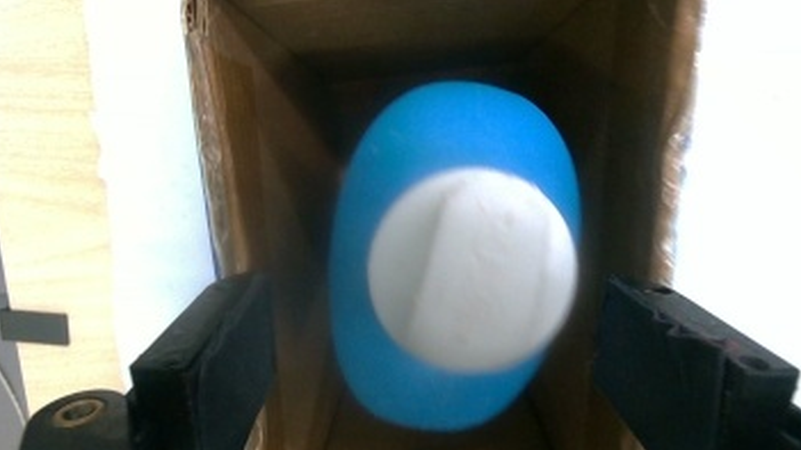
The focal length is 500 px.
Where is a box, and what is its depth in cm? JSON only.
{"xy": [304, 60], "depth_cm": 19.0}
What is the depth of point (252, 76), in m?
0.127
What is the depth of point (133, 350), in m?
0.304
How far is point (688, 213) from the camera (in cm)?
25.9
